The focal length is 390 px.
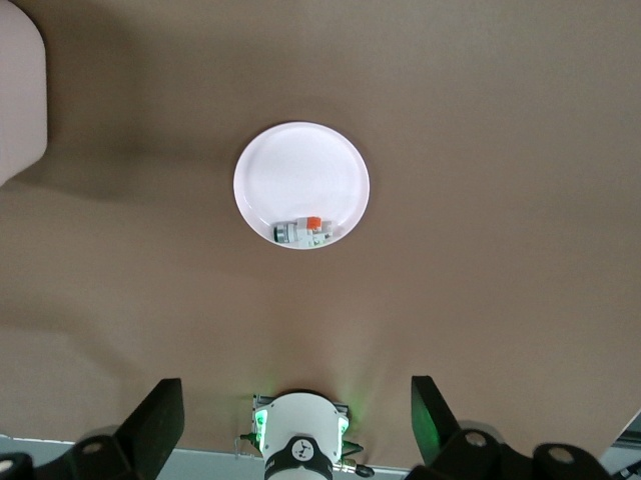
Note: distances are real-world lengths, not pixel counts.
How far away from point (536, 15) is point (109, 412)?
97.6 centimetres

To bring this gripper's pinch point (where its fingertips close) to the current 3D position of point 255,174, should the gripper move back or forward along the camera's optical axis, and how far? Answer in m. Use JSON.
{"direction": "forward", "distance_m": 0.366}

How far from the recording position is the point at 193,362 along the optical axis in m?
0.71

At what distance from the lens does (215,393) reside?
29.60 inches

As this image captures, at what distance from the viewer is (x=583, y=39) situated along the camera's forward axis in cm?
45.3

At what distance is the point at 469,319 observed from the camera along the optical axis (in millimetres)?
659

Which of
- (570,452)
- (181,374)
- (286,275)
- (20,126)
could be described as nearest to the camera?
(570,452)

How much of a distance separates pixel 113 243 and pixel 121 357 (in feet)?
0.81

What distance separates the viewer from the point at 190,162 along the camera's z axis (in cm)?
52.8

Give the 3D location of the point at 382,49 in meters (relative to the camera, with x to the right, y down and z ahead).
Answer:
(0.071, -0.229, 0.459)

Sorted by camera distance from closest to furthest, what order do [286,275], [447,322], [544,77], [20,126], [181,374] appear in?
[20,126] < [544,77] < [286,275] < [447,322] < [181,374]

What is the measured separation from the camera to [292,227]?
55.5cm

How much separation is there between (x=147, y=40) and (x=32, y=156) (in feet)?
0.67

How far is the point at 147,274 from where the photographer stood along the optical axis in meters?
0.62

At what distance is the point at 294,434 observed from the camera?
68.5 centimetres

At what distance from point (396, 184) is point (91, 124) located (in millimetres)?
414

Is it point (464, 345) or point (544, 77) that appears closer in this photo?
point (544, 77)

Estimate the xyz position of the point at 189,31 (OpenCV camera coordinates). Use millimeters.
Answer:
(-156, -247, 451)

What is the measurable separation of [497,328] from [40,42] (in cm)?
76.9

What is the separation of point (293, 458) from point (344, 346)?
20.2cm

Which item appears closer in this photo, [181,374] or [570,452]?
[570,452]

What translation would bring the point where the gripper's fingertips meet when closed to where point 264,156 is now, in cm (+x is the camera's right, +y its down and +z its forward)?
(-6.6, -17.4, 35.4)

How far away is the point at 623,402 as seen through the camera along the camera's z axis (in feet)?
2.49

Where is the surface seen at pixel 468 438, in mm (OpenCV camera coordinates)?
(39, 53, 103)

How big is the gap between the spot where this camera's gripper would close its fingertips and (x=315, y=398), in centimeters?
63.3

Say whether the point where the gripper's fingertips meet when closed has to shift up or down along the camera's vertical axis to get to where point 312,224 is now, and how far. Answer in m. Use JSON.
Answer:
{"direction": "up", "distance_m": 0.084}
